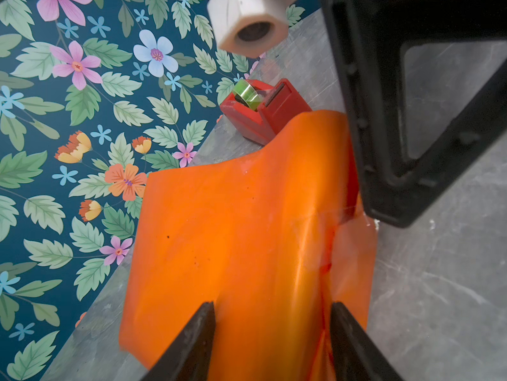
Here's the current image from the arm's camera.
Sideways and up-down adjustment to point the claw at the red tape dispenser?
1.9 cm left; 5.6 cm up

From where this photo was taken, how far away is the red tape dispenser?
About 24.4 cm

